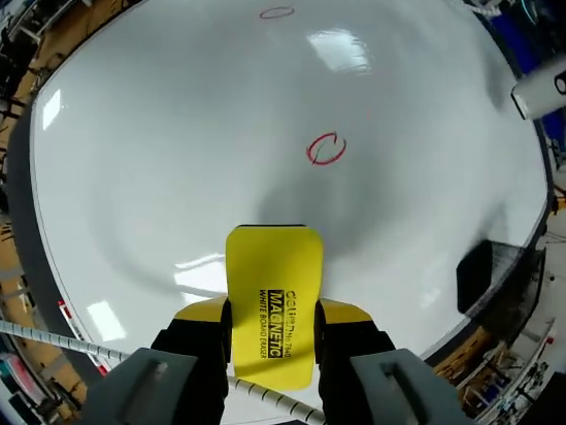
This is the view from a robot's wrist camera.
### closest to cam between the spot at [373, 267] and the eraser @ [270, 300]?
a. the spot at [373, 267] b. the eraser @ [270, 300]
b. the eraser @ [270, 300]

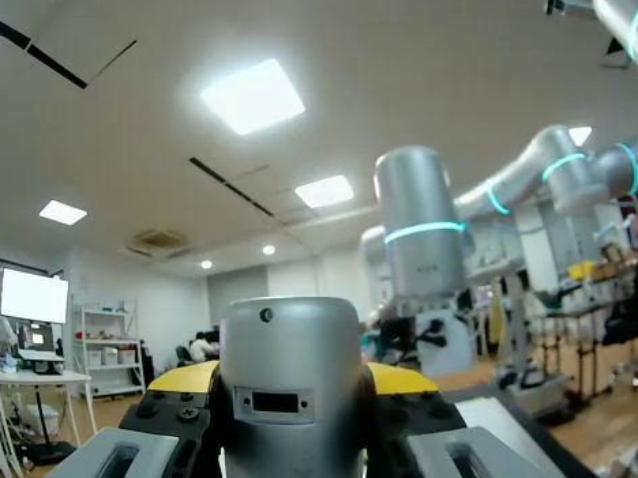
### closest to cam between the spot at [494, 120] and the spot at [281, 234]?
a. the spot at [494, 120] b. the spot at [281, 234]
a. the spot at [494, 120]

